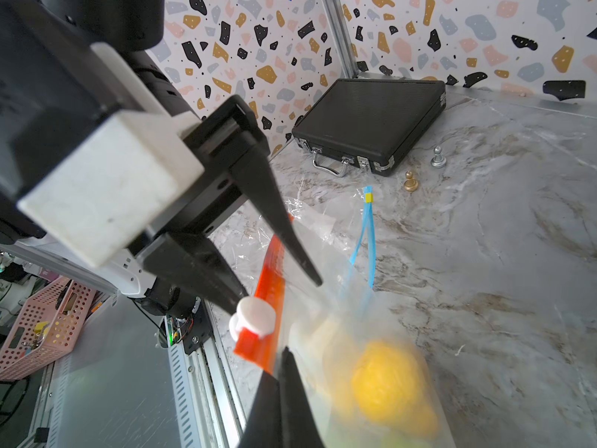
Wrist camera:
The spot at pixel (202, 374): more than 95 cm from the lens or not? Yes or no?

No.

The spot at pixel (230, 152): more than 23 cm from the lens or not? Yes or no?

No.

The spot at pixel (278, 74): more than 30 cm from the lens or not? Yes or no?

Yes.

